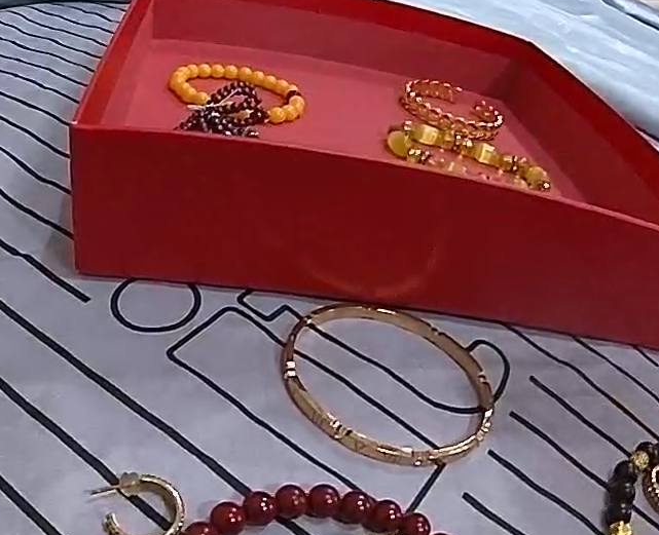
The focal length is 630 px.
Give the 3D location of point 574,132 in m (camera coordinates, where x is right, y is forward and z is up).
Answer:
(0.139, 0.334, 0.080)

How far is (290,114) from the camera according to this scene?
0.29 m

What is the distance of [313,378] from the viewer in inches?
6.63

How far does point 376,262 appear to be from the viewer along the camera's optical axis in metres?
0.18

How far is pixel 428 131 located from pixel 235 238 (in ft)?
0.55

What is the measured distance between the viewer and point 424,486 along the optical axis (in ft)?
0.49

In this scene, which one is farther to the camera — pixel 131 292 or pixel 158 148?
pixel 131 292

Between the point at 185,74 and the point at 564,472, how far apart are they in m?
0.25

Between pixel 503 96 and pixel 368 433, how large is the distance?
31.6cm

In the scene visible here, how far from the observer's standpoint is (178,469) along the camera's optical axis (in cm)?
13.5

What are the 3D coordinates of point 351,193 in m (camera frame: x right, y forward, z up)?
(0.006, 0.169, 0.020)

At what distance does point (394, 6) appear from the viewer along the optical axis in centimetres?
36.7

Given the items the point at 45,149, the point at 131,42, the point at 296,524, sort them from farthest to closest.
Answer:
the point at 131,42
the point at 45,149
the point at 296,524

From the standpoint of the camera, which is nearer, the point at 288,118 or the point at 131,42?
the point at 131,42

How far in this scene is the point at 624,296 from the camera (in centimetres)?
20.5

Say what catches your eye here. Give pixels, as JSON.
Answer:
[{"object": "loose gold hoop earring", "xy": [146, 521]}]

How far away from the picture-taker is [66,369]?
0.487 feet

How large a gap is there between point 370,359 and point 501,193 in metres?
0.06
